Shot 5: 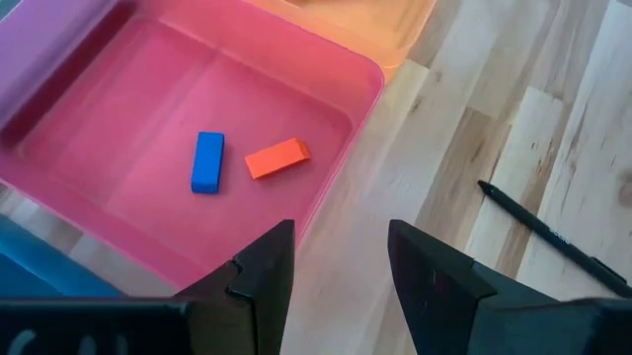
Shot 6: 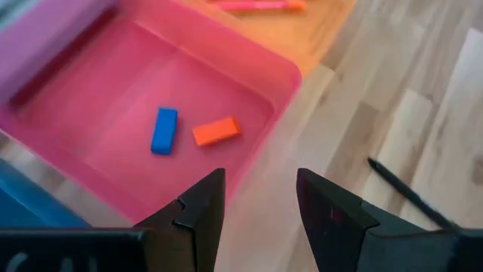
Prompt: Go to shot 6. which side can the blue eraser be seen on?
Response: left

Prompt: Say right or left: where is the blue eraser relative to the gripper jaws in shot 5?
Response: left

